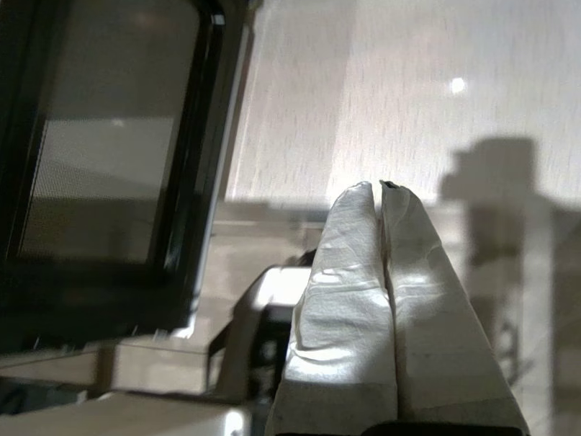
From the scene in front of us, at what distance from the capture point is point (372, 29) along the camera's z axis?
47.7cm

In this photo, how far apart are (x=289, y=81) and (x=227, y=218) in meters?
0.167

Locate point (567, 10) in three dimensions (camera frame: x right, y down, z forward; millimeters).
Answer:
(254, -190, 402)

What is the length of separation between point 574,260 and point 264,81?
364 millimetres

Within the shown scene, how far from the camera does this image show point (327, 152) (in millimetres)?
486

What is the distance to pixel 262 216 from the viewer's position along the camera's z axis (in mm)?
515

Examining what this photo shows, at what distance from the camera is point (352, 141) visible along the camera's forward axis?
476 millimetres

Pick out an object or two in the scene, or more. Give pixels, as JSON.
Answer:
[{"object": "open door", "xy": [86, 153]}]

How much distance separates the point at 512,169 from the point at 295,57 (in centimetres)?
25.8

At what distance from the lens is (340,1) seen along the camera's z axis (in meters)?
0.494

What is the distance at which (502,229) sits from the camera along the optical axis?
1.358 ft

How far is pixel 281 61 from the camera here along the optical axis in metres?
0.516

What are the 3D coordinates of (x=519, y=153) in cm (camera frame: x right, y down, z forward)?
(21.1, -6.0, 41.0)

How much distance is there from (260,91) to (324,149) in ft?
0.343

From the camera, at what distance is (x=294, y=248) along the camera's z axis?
497 millimetres
